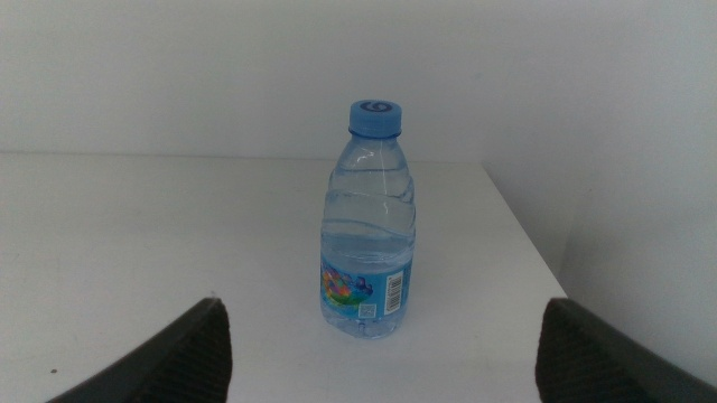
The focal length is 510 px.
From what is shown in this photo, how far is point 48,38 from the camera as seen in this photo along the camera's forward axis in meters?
0.549

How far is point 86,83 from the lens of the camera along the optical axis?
1.886ft

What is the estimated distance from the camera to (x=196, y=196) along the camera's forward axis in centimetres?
54.5

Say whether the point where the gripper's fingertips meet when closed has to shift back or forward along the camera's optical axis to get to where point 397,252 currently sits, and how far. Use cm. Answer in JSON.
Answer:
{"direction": "forward", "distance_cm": 21.6}

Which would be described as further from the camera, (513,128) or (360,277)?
(513,128)

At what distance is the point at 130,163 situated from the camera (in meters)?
0.607

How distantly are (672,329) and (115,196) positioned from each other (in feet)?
1.862

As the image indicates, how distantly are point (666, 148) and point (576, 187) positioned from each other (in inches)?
7.00

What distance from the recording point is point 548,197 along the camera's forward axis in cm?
67.7

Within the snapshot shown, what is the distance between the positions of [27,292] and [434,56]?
0.458m

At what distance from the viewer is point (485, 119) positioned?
0.619 meters

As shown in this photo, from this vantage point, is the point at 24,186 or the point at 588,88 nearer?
the point at 24,186

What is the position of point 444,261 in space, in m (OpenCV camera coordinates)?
(0.085, 0.052, 0.461)

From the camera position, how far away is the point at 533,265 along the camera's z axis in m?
0.462

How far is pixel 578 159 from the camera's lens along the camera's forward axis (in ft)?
2.133

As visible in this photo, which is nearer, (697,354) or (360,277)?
(360,277)

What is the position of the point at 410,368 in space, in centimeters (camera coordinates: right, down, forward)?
(4.0, 11.1, 34.3)

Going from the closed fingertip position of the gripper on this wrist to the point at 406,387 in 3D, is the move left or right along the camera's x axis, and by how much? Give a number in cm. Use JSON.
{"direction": "right", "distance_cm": 2.8}

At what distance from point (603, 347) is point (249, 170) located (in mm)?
550

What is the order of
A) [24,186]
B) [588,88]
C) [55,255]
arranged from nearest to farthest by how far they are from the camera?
[55,255]
[24,186]
[588,88]

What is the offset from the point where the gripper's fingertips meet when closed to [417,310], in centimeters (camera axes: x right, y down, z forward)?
(4.5, 5.2, 27.8)

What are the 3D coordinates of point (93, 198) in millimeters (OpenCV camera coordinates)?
(-268, -6, 529)

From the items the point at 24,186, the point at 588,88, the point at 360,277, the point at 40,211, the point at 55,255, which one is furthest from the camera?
the point at 588,88

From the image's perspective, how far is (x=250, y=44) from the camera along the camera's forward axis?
56.2cm

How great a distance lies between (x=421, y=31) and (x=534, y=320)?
0.336m

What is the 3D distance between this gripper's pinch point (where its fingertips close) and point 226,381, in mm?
37

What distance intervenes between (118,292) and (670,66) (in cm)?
54.0
